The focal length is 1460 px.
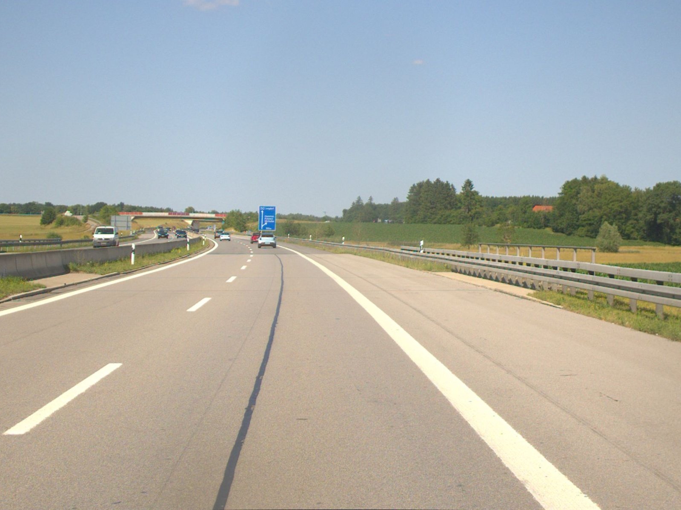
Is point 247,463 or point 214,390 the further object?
point 214,390

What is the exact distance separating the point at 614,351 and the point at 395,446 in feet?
30.3

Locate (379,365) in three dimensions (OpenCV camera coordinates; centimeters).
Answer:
(45, 127, 1675)

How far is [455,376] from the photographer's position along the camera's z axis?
51.6 ft

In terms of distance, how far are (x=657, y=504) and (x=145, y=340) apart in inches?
518

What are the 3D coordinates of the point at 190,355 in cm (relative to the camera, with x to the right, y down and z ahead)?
(-186, 124, 1808)

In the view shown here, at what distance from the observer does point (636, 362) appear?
17.4m

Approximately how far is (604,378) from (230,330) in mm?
8590

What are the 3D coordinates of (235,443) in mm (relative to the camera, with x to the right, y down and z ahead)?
(-762, 1356, 10561)

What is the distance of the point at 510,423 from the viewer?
12.1m

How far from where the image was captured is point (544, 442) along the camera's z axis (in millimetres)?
10601

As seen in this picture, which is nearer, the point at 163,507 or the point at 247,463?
the point at 163,507

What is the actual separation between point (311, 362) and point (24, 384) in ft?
12.1

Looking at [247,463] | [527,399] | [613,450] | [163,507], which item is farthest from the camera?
[527,399]

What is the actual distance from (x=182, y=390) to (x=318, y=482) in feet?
17.6

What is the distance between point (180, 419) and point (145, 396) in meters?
1.80

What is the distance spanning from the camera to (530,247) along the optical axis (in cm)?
4679

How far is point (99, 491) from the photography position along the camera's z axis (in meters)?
8.63

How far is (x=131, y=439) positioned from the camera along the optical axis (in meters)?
10.8

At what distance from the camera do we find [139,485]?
886 cm

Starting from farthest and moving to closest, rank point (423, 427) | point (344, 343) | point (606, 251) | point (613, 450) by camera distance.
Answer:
1. point (606, 251)
2. point (344, 343)
3. point (423, 427)
4. point (613, 450)

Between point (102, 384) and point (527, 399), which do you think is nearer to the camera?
point (527, 399)

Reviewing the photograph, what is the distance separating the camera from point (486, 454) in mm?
10092
